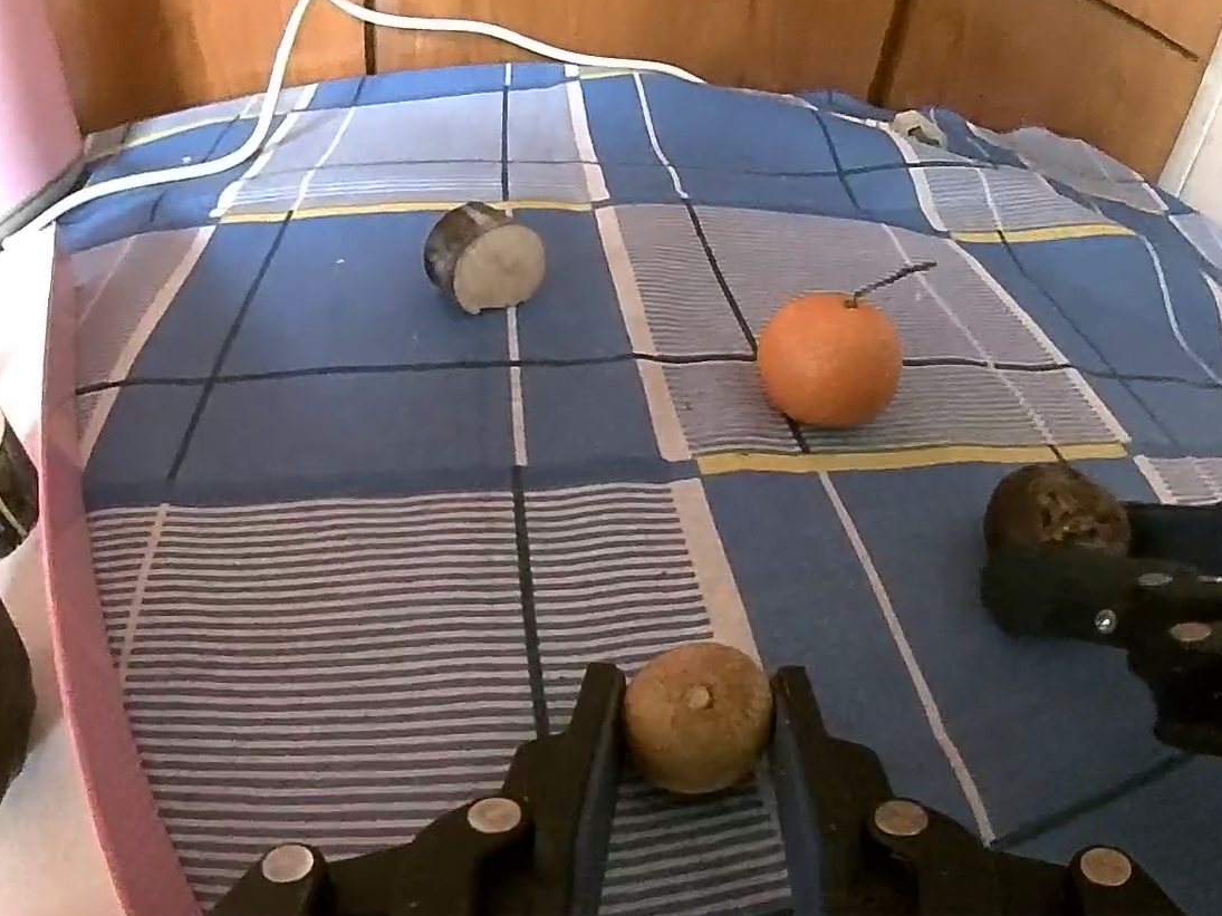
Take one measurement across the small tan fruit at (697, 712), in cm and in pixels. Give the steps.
True span ≈ 2.5 cm
Endpoints: (688, 643), (708, 794)
Apparent span = √((708 − 688)² + (794 − 643)²) = 152 px
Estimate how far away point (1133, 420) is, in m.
0.232
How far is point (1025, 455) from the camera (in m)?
0.203
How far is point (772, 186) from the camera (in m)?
0.308
